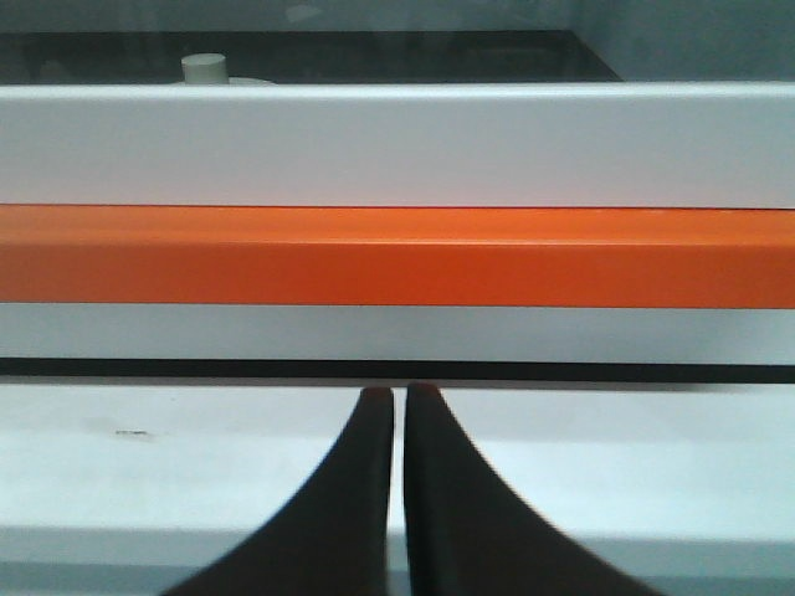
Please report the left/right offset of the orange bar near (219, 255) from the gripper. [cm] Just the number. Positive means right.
-5.7
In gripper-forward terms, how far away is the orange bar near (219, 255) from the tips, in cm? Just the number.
8.4
